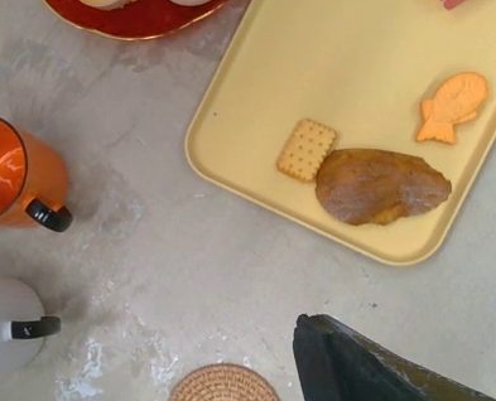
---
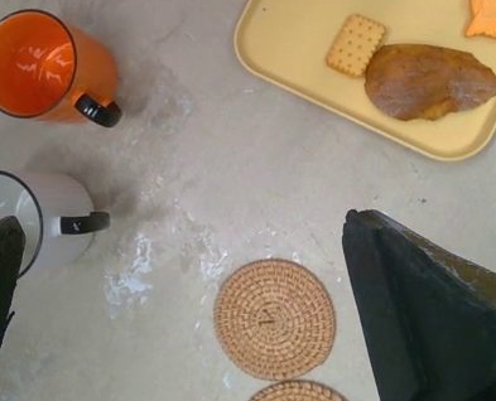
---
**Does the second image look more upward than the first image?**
no

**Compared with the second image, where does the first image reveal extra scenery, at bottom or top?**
top

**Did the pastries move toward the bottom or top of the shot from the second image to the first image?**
bottom

